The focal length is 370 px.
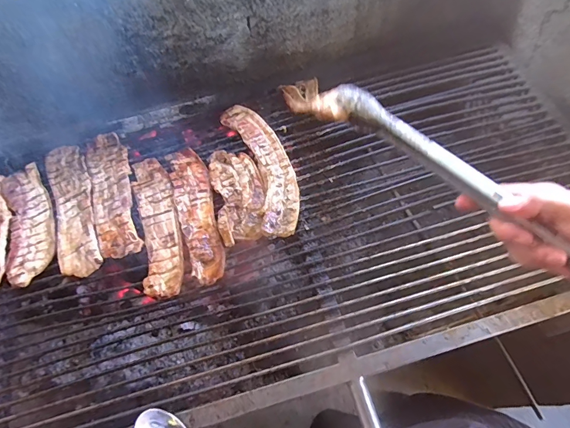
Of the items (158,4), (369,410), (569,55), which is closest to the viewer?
(369,410)

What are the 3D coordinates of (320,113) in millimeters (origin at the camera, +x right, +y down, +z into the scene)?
(47, -134, 492)

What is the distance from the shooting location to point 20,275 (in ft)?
1.946

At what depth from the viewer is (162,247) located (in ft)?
1.980

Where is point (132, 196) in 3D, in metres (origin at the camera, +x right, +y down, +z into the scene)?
(-0.270, -0.032, 0.655)

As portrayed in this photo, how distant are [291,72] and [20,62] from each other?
1.601ft

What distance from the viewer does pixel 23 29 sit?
56.4cm

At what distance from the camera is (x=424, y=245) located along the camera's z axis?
0.592 m

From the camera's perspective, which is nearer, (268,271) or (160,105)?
(268,271)

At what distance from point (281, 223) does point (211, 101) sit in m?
0.328

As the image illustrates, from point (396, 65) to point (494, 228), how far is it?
1.790 ft

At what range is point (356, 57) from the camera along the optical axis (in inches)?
31.03

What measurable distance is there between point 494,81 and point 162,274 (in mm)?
733

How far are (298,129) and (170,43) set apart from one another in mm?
272

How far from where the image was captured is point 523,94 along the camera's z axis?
2.324ft

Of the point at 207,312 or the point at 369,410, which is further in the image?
the point at 207,312

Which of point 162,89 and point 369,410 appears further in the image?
point 162,89

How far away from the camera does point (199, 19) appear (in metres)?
0.625

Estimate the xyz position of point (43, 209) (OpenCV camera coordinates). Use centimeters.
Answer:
(-42.5, -0.9, 65.2)

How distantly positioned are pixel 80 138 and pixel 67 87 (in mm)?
126

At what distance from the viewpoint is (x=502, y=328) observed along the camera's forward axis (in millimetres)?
522

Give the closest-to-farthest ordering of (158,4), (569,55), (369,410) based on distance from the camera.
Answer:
(369,410) < (158,4) < (569,55)

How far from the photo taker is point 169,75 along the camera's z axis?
2.329ft
